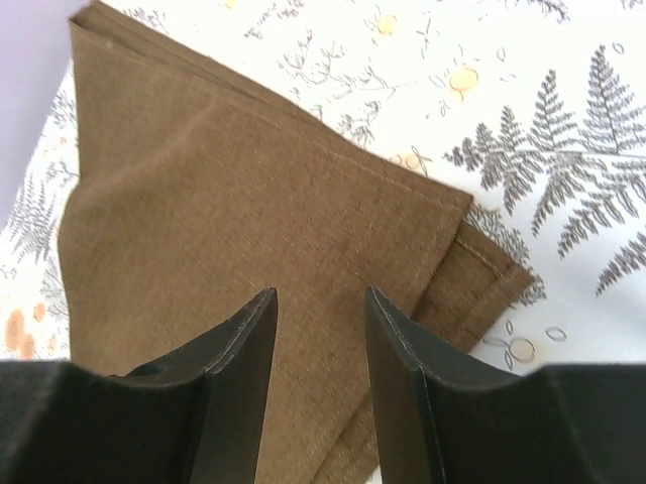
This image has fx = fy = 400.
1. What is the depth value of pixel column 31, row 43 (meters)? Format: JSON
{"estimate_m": 0.419}
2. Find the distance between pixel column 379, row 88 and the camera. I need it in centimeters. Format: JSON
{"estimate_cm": 20.7}
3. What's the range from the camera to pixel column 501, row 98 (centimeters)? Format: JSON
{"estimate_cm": 17.2}
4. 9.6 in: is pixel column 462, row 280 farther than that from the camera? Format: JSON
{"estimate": false}
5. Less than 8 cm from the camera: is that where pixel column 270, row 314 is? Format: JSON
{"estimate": false}
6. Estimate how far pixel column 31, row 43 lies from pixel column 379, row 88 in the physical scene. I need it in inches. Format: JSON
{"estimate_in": 16.6}
